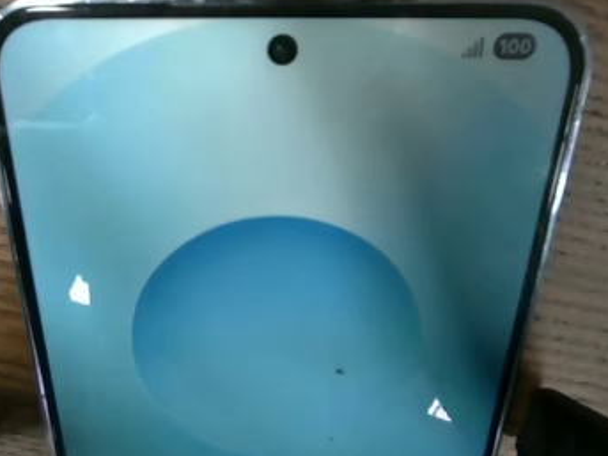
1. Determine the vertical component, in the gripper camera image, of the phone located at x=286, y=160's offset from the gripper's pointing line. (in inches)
1.8 up
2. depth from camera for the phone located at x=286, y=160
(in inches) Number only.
2.9
